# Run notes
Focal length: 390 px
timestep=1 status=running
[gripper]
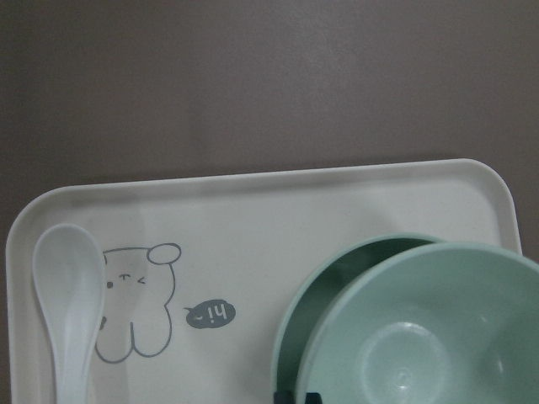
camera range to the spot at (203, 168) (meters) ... 0.242
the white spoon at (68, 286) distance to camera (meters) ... 0.209
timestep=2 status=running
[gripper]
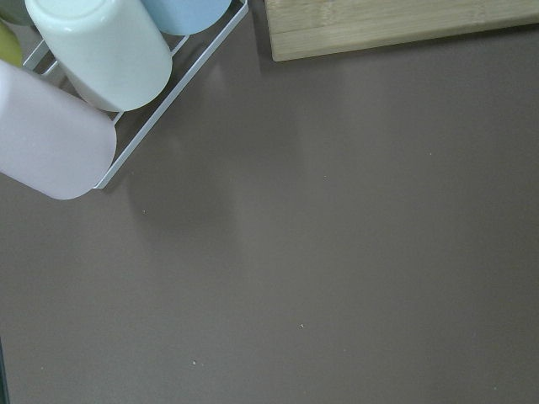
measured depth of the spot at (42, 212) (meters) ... 0.388
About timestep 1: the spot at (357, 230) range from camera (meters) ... 0.253
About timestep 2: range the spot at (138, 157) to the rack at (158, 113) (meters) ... 0.048
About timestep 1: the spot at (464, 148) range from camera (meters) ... 0.275
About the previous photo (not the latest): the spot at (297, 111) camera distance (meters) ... 0.257
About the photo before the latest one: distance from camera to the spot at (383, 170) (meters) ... 0.253
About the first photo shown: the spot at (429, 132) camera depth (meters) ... 0.272
